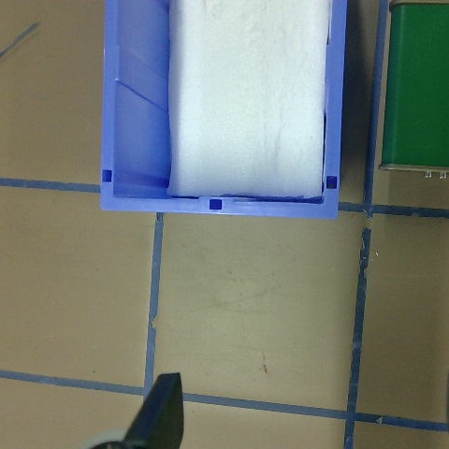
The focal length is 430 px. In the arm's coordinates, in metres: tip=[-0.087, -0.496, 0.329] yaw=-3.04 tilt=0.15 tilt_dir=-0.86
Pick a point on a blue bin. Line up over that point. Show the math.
Blue bin: pixel (137, 142)
Going straight down, the gripper lands at: (316, 278)
Offset right in the picture ~ -0.165 m
Offset up in the picture ~ 0.139 m
Picture right, in the arm's axes = (cos(yaw), sin(yaw)) = (cos(-3.04), sin(-3.04)) = (-0.995, -0.101)
Picture up, in the arm's axes = (-sin(yaw), cos(yaw)) = (0.101, -0.995)
Move = offset right * picture right + offset up * picture up = -0.165 * (-0.995, -0.101) + 0.139 * (0.101, -0.995) = (0.178, -0.122) m
Target = tip + move = (-0.087, -0.496) + (0.178, -0.122) = (0.091, -0.618) m
Length of the move = sqrt(0.178**2 + (-0.122)**2) = 0.216 m
Lined up before moving (within 0.02 m)? 0.216 >= 0.02, so no
